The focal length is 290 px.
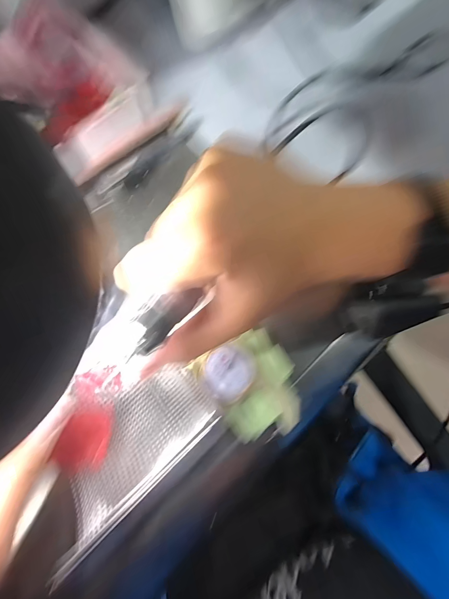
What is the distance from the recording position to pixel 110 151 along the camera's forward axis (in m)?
0.258

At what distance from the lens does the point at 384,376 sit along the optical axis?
463 millimetres

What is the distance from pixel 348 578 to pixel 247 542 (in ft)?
0.377

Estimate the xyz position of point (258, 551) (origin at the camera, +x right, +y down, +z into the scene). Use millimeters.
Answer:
(33, 247, 288)

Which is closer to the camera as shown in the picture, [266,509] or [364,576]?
[364,576]

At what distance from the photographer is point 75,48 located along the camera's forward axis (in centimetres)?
27.6

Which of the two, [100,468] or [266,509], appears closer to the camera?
[100,468]

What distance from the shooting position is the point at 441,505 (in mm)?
202

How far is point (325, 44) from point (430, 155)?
0.521 ft

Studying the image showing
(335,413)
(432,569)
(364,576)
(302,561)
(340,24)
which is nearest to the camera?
(432,569)

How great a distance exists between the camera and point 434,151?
0.313 metres

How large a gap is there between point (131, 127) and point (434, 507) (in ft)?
1.251

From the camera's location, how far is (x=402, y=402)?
1.485 feet

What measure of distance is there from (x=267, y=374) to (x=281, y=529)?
20.6 cm

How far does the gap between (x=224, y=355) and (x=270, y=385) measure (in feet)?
0.127

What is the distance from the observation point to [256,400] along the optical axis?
208 mm

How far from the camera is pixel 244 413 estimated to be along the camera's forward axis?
0.679 ft

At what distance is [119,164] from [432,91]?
333mm

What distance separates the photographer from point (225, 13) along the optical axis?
0.285 meters

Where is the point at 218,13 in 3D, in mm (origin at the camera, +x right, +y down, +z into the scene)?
(-6, -277, 284)

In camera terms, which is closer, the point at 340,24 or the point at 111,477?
the point at 111,477

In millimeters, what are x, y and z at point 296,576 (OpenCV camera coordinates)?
(57, 220, 233)

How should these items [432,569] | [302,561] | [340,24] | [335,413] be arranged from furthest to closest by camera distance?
[335,413] > [340,24] > [302,561] > [432,569]
